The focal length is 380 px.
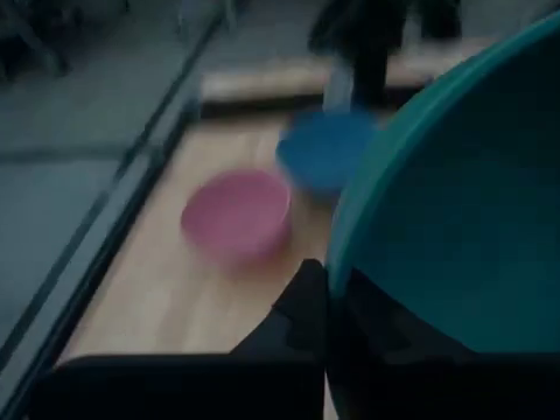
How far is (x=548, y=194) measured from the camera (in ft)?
0.409

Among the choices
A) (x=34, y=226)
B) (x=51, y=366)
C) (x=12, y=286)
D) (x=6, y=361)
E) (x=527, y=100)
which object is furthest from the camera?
(x=34, y=226)

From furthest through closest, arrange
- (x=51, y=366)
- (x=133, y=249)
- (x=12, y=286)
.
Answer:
(x=12, y=286)
(x=133, y=249)
(x=51, y=366)

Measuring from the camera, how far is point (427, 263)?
12.3 cm

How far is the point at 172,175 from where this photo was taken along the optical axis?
68.9 cm

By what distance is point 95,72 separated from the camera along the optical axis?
292.6cm

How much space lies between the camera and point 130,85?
264.3cm

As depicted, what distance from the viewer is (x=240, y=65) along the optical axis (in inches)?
98.30

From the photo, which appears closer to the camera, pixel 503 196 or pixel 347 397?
pixel 347 397

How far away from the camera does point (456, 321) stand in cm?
12.9

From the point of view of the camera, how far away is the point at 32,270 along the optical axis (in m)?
1.645

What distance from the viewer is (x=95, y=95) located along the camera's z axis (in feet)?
8.788

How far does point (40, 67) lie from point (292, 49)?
7.412 feet

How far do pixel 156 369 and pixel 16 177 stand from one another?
102.32 inches

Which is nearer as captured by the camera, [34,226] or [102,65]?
[34,226]

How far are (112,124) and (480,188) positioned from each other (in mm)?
2532

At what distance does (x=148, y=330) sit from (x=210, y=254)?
13.3 centimetres

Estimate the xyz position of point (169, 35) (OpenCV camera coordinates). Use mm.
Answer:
(-895, -1421, 3115)

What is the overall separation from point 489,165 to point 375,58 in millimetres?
515

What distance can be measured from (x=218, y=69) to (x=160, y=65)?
524mm

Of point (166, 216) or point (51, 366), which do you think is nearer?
point (51, 366)

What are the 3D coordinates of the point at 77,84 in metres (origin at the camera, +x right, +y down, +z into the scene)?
(-1.501, -0.931, 2.861)

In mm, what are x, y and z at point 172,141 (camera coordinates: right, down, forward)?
(-207, -131, 737)
